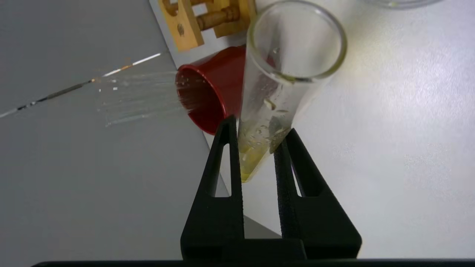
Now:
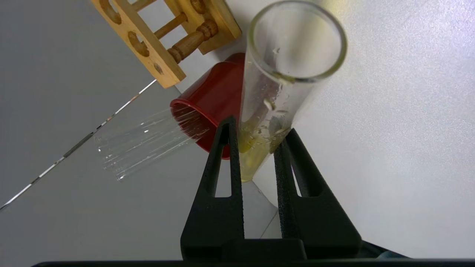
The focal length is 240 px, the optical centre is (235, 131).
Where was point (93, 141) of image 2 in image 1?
[82, 91]
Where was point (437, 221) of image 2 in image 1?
[380, 235]
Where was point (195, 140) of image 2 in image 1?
[189, 111]
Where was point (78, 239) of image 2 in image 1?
[37, 184]
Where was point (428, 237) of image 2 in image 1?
[369, 251]
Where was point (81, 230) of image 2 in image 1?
[43, 177]
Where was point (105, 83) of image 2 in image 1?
[110, 40]
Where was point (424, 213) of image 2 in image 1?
[372, 226]
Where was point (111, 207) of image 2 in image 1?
[80, 162]
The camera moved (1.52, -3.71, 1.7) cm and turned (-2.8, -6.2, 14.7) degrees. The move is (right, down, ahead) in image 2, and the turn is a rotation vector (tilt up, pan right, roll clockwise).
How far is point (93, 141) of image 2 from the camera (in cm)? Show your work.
Match in image 1: (82, 91)
Lens distortion: small
Without the rotation = (82, 91) rotated by (2.8, 6.2, -14.7) degrees = (109, 117)
Disparity in y = 117 - 141 = -24 px
Pixels from centre = 117 - 131 = -14 px
Depth = (focal length * move down - pixels from centre * move ahead) / disparity = (240 * (-3.71) - (-14) * 1.7) / (-24) = (-890.4 - (-23.8)) / (-24) = -866.6 / (-24) = 36.1 cm
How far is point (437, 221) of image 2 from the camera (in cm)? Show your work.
Match in image 1: (380, 235)
Lens distortion: small
Without the rotation = (380, 235) rotated by (2.8, 6.2, -14.7) degrees = (437, 183)
Disparity in y = 183 - 221 = -38 px
Pixels from centre = 183 - 131 = 52 px
Depth = (focal length * move down - pixels from centre * move ahead) / disparity = (240 * (-3.71) - 52 * 1.7) / (-38) = (-890.4 - 88.4) / (-38) = -978.8 / (-38) = 25.8 cm
